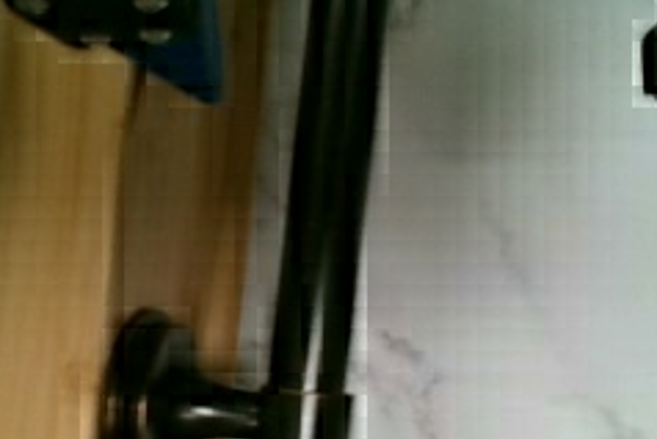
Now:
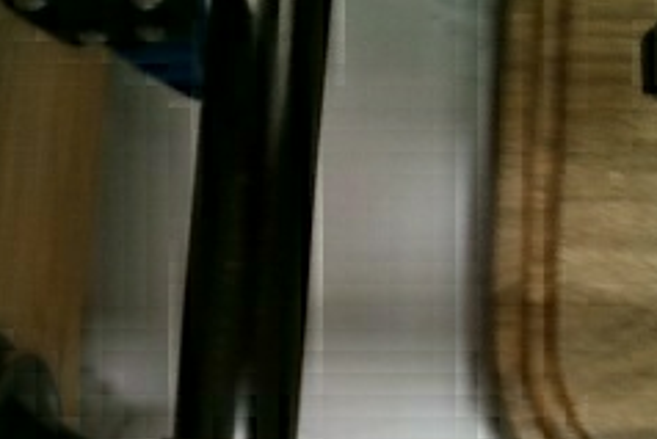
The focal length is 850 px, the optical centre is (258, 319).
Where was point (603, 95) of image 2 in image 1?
out of view
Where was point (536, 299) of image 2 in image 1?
out of view
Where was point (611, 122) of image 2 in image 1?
out of view
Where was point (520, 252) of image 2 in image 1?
out of view
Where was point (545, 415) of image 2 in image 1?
out of view
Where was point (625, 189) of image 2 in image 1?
out of view
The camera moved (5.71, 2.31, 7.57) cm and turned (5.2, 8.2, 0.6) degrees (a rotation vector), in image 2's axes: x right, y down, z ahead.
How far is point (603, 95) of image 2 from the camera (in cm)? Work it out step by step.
Same point in image 1: out of view, so can't triangulate
Depth ≈ 21.1 cm
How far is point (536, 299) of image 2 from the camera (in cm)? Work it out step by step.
Same point in image 1: out of view, so can't triangulate
Depth ≈ 20.7 cm
